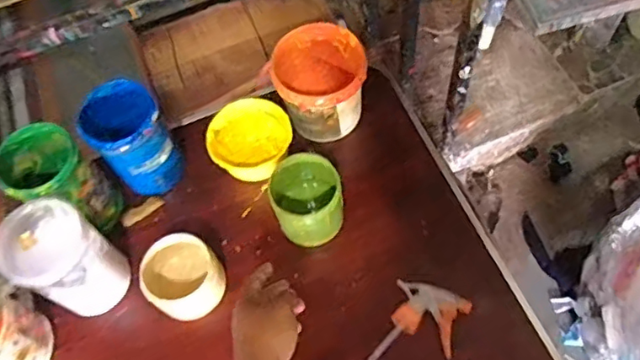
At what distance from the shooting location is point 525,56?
1499 mm

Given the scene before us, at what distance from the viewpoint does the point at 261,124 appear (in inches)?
31.77

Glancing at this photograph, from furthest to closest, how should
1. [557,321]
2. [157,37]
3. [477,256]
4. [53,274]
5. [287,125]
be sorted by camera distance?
[157,37], [557,321], [287,125], [477,256], [53,274]

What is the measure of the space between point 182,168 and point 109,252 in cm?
17.2

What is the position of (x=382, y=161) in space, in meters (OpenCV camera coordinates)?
(0.089, -0.026, 0.796)

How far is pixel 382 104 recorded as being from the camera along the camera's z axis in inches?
32.06

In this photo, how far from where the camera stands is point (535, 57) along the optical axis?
1.493 metres

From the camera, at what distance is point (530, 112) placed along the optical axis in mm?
1442

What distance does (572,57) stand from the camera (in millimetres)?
1482

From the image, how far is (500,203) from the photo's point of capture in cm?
147.0

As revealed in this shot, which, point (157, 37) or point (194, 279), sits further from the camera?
point (157, 37)

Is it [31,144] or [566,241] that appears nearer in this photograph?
[31,144]

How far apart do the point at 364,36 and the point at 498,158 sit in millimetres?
473

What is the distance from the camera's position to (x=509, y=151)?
1.473 metres

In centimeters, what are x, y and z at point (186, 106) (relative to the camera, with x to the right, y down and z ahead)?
(-37.1, -20.4, 157.9)

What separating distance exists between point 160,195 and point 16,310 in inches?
9.11

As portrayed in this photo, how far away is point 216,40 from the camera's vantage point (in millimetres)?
1604

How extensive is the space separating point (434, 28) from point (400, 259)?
3.373 feet

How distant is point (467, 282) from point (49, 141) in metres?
0.573

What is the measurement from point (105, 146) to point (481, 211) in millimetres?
1037

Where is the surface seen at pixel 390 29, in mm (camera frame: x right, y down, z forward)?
(179, -381, 1428)

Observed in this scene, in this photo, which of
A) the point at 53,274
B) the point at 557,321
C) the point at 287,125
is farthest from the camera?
the point at 557,321

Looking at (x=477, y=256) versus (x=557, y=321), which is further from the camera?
(x=557, y=321)
